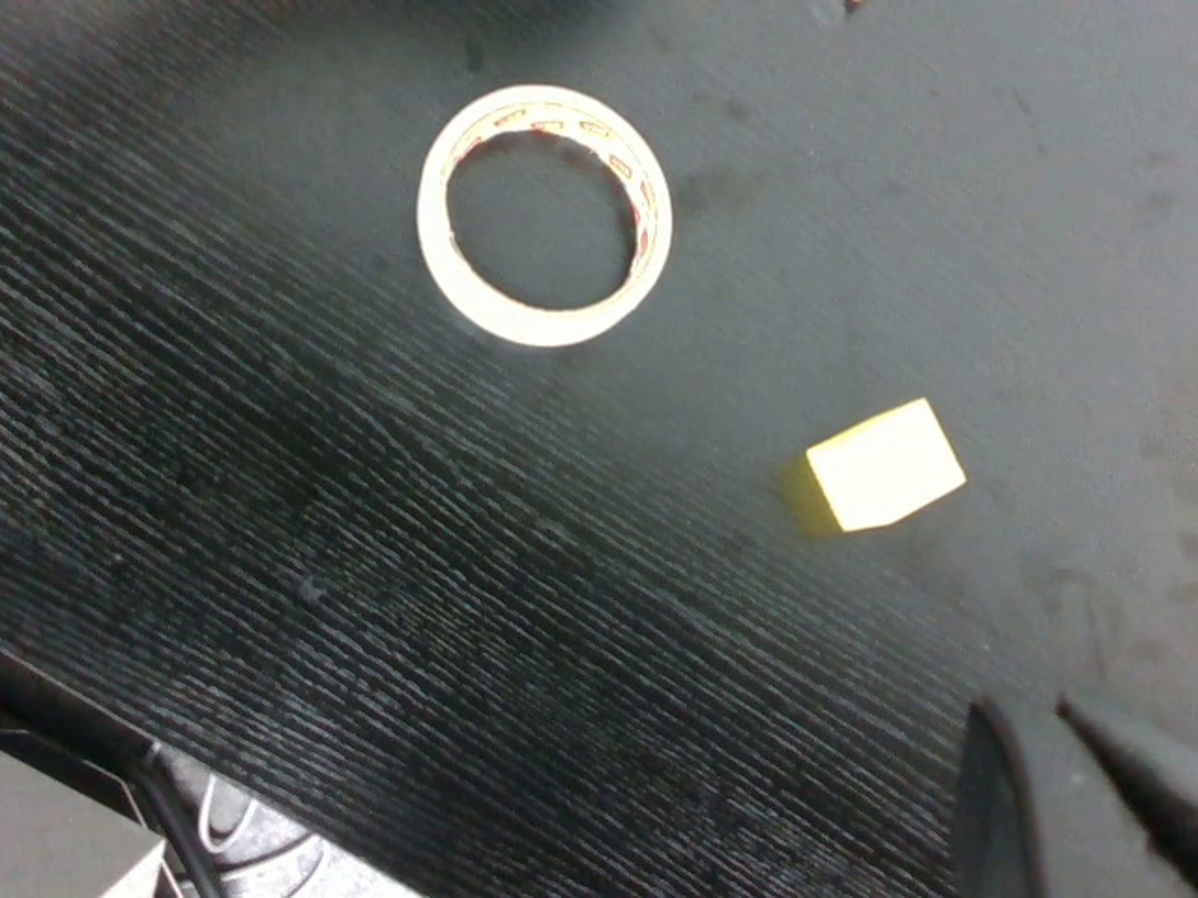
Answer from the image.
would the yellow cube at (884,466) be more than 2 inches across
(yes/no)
No.
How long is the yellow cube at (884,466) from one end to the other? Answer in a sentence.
The actual length of the yellow cube at (884,466) is close to 2.6 inches.
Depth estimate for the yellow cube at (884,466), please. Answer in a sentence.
The yellow cube at (884,466) appears at a camera distance of 16.5 inches.
